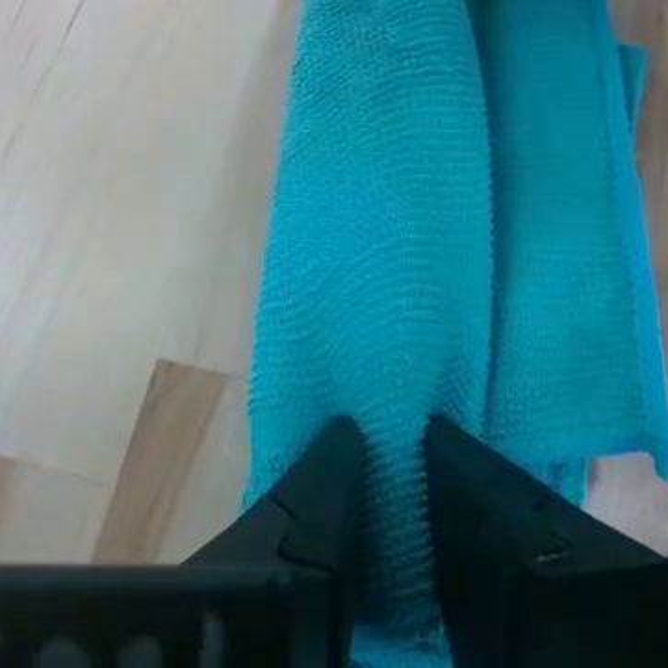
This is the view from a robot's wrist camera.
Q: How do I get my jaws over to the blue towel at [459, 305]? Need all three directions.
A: 0.011 meters to the right / 0.026 meters up / 0.002 meters back
